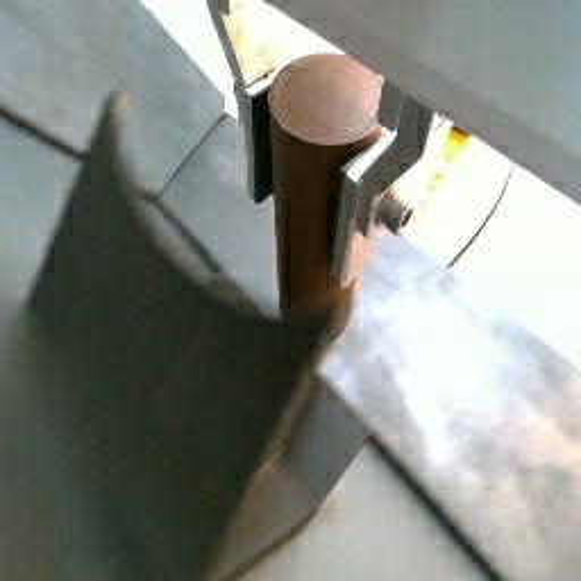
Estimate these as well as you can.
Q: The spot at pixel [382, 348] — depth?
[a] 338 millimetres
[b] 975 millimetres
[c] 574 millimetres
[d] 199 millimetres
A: a
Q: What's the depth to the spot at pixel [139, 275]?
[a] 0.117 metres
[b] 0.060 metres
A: a
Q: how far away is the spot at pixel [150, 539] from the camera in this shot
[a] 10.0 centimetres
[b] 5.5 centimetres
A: a
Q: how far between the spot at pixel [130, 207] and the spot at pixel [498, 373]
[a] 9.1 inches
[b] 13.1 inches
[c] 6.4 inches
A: b
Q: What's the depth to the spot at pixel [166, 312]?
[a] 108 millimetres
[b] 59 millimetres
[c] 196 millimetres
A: a
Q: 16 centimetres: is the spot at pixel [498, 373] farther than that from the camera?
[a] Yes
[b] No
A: a
